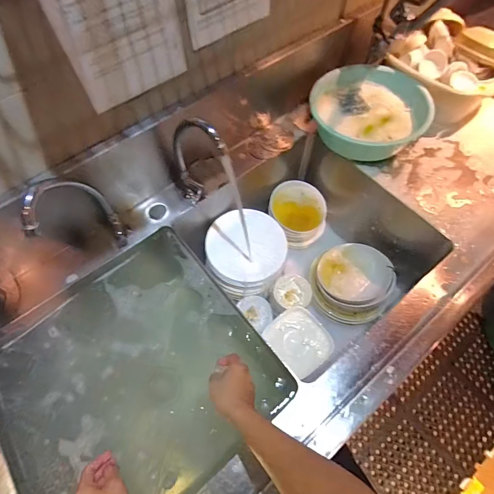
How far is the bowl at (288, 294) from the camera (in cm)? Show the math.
Endpoints: (270, 294), (312, 294)
True size ≈ 12.5 cm
Apparent size = 312 - 270 = 42 px
Focal length ≈ 330 px
Depth = focal length · true size / apparent size = 330 · 12.5 / 42 = 98.2 cm
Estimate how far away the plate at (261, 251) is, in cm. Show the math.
Endpoints: (204, 246), (288, 246)
True size ≈ 24.0 cm
Apparent size = 288 - 204 = 84 px
Depth = focal length · true size / apparent size = 330 · 24.0 / 84 = 94.3 cm
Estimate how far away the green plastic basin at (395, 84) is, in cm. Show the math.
Endpoints: (310, 112), (435, 112)
True size ≈ 36.6 cm
Apparent size = 435 - 310 = 125 px
Depth = focal length · true size / apparent size = 330 · 36.6 / 125 = 96.6 cm
